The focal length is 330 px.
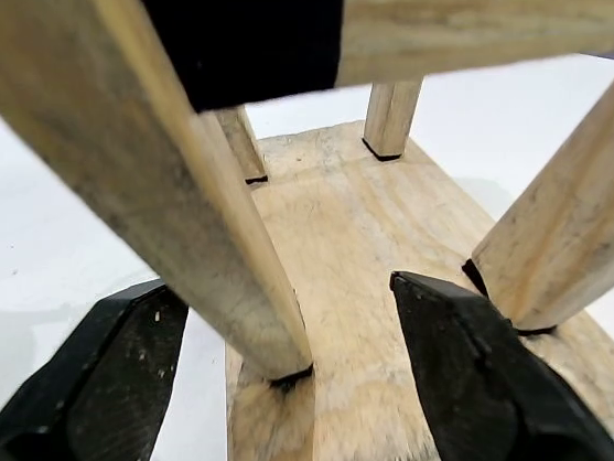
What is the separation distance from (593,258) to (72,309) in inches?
9.18

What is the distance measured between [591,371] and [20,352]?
249 millimetres

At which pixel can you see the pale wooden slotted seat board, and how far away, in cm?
(364, 253), 16.0 cm

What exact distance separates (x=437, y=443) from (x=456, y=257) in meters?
0.096

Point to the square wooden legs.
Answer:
(211, 196)

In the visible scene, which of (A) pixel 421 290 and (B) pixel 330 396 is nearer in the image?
(A) pixel 421 290

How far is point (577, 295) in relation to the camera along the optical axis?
0.105m

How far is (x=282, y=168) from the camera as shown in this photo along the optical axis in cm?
25.4

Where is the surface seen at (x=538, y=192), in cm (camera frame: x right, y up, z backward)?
(7.3, 1.2, -11.1)

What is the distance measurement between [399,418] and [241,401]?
0.173 ft

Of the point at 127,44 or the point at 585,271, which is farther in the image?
the point at 585,271

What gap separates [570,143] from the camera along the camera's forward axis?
0.102 m

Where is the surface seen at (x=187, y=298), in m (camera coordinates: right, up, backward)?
(-0.025, -0.014, -0.069)

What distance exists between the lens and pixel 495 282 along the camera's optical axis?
5.03 inches

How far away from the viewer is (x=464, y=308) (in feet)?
0.220

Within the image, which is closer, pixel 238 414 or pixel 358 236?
pixel 238 414

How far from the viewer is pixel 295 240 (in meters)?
0.176

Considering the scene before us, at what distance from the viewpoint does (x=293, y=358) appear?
0.098 m

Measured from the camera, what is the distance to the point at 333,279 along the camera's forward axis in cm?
14.7
